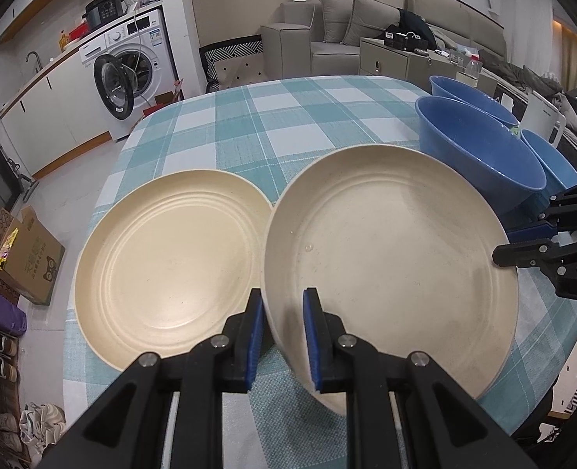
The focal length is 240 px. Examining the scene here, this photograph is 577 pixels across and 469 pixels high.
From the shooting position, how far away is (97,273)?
0.173 meters

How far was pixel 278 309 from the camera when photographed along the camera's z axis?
119mm

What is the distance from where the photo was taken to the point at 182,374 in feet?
0.212

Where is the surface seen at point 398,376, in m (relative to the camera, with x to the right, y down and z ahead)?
(0.036, 0.047, 0.062)

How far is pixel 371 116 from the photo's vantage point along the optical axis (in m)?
0.346

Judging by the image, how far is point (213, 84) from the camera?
1.678 m

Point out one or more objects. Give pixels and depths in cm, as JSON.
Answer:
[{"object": "teal-and-white checked tablecloth", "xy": [287, 122], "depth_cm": 33.3}, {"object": "round cream plastic plate", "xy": [396, 255], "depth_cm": 15.7}]

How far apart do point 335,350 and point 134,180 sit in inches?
12.83

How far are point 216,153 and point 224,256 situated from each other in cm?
16.6

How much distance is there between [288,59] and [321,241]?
1.379 m

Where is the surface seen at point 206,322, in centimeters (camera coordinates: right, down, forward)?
(-5.8, 6.3, 15.6)

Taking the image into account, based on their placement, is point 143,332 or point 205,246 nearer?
point 143,332

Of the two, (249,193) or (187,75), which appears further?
(187,75)

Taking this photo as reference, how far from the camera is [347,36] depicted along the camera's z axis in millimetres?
1279

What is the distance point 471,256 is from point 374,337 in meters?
0.109

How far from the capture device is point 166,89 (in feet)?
3.936

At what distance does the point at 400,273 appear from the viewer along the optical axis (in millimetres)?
151

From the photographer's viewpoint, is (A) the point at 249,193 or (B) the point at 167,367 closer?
(B) the point at 167,367
